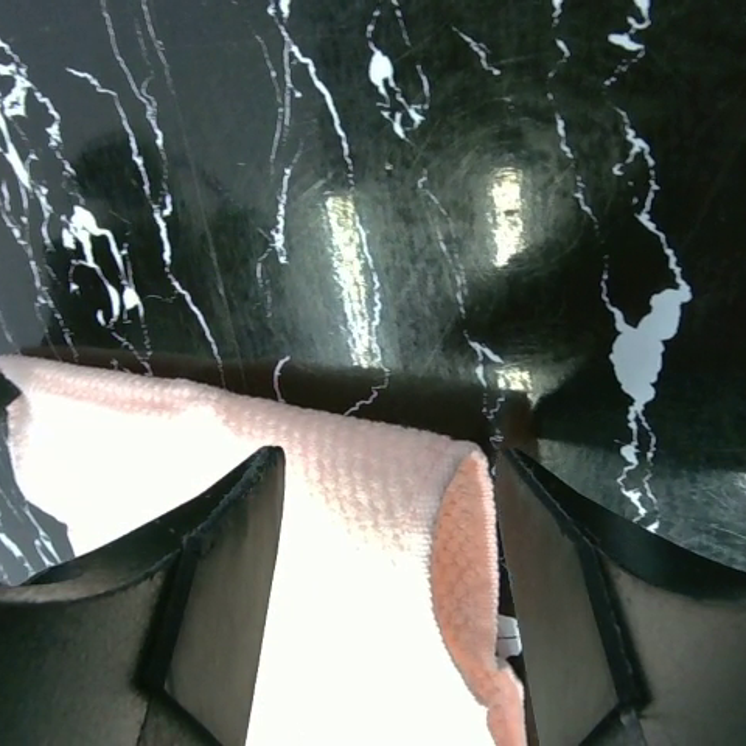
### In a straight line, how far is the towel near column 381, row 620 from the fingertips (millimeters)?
53

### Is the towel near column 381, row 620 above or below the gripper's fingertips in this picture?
below

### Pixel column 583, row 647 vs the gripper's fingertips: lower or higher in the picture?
lower

